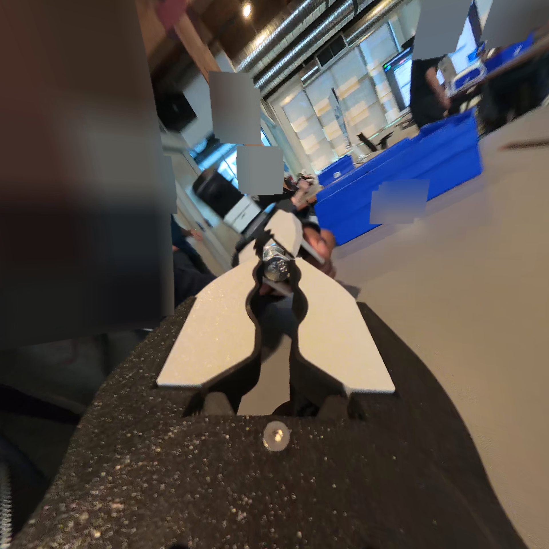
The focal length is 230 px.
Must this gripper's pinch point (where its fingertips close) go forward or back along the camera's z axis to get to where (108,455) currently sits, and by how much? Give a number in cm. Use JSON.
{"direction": "back", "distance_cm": 9.5}

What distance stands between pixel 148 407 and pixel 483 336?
0.689 ft

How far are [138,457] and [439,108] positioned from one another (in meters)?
3.359

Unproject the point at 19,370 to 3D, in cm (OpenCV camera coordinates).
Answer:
(-22.1, 8.3, 20.0)

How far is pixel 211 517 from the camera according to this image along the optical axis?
39 mm

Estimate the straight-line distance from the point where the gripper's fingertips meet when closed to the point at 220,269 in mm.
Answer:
3345

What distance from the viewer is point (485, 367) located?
14.7 centimetres

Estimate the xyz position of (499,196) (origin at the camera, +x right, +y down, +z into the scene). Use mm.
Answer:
(298, -103, 304)

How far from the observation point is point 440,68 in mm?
2616

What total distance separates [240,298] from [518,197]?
0.374m

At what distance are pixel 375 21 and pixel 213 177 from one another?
677.2 centimetres

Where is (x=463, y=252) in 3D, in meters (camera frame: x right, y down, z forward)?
(0.206, -0.025, 0.252)

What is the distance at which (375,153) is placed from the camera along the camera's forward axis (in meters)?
1.996

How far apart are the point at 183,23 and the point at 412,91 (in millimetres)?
2454

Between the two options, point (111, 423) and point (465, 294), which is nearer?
point (111, 423)

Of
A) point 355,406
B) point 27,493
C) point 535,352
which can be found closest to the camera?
point 355,406

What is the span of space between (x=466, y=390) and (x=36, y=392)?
1.100ft

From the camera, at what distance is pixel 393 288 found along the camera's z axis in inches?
10.51

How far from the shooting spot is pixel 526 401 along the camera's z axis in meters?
0.123

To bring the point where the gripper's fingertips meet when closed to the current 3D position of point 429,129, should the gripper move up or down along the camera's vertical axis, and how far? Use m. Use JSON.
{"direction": "up", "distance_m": 0.305}

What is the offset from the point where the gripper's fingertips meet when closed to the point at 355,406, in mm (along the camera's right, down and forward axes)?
(21, 44, -83)

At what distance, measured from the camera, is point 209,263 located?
325.6 cm

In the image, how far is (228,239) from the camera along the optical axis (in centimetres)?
400.2

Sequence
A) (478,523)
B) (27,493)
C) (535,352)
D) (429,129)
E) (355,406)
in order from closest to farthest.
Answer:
(478,523) < (355,406) < (535,352) < (27,493) < (429,129)

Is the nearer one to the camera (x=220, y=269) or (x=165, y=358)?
(x=165, y=358)

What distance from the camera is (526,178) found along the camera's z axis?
30.5 centimetres

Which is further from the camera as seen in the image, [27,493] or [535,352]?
[27,493]
